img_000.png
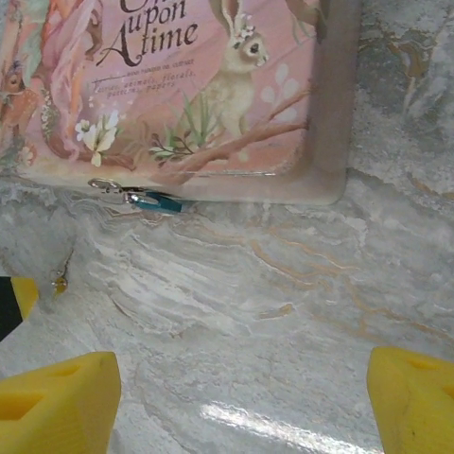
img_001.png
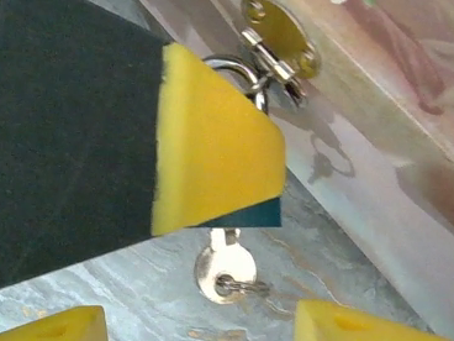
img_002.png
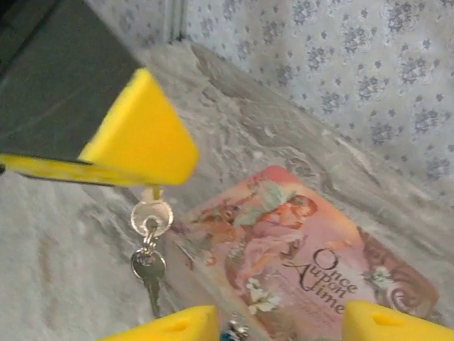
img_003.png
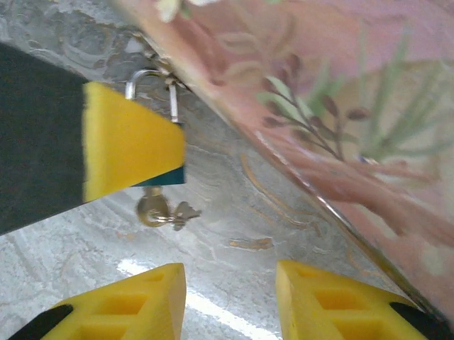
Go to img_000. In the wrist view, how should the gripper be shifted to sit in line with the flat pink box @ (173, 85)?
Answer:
left 3.5 cm / up 5.6 cm
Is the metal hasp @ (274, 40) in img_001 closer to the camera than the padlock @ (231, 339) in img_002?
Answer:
yes
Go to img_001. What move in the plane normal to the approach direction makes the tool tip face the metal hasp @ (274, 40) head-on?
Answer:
right 1.8 cm / up 4.4 cm
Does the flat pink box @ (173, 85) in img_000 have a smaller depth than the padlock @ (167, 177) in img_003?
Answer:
no
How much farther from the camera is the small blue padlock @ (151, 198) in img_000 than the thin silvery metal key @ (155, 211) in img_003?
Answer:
13.2 cm
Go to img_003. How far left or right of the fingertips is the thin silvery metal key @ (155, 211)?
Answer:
left 2.8 cm
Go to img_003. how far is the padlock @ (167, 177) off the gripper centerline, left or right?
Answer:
left 2.4 cm
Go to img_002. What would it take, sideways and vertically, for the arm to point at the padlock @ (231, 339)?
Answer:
left 4.5 cm / down 22.5 cm
